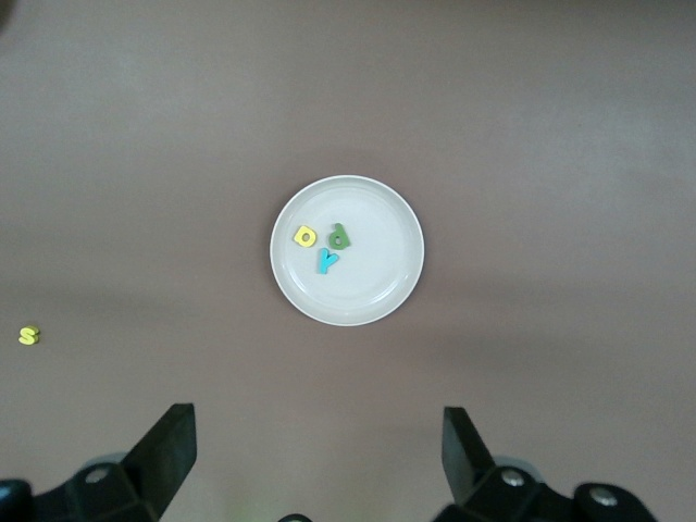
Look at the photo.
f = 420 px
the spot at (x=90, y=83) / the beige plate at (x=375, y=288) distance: 44.2 cm.
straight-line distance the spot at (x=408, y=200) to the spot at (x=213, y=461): 48.3 cm.
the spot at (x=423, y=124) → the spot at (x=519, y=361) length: 36.1 cm.
